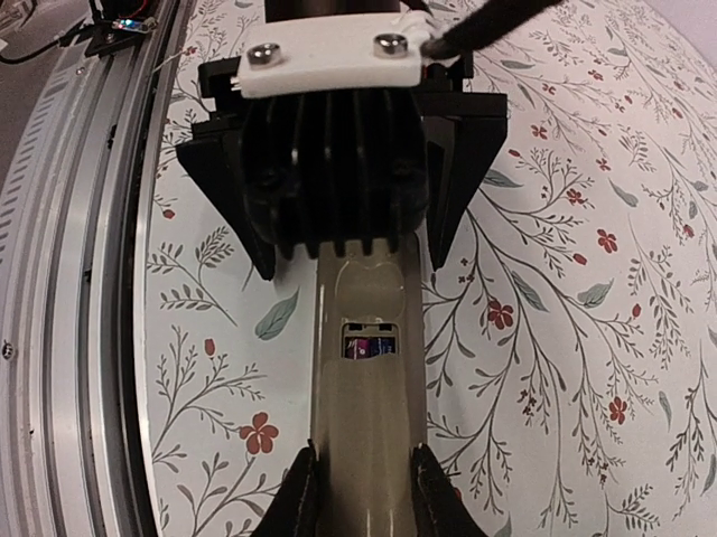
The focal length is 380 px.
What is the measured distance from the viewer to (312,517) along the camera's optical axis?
0.08 metres

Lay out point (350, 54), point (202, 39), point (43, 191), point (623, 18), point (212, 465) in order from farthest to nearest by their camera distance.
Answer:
point (623, 18) > point (202, 39) > point (43, 191) > point (212, 465) > point (350, 54)

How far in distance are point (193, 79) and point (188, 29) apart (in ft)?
0.32

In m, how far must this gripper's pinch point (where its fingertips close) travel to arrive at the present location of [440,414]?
0.08

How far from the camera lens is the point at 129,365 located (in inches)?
6.98

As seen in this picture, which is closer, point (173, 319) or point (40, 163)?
point (173, 319)

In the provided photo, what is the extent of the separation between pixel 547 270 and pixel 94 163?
310 mm

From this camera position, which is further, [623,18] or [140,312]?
[623,18]

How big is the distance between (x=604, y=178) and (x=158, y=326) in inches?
11.75

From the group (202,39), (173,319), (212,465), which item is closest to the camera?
(212,465)

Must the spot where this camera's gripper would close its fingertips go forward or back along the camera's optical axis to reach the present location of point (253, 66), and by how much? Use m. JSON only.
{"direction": "back", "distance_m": 0.026}

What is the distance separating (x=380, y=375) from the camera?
9.9 centimetres

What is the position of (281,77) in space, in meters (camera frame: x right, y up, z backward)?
(-0.015, 0.036, -0.065)

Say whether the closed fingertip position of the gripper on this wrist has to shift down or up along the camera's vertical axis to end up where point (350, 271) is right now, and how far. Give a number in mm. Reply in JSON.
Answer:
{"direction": "up", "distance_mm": 50}

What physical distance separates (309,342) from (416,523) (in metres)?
0.11

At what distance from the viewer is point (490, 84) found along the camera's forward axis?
265mm

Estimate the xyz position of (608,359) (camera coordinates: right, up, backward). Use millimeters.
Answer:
(137, -52, -175)

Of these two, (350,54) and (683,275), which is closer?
(350,54)

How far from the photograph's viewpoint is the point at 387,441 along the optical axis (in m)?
0.09

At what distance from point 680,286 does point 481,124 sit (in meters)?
0.20

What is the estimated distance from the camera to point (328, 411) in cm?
9.4

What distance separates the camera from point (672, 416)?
0.16 m

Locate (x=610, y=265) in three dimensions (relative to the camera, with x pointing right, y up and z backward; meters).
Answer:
(0.153, 0.000, -0.200)

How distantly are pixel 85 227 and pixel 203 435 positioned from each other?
155 millimetres

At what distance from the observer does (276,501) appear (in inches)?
2.61

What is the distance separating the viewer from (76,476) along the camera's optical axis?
14.1 centimetres

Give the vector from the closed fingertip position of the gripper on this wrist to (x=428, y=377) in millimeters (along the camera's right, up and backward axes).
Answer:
(31, 0, -79)
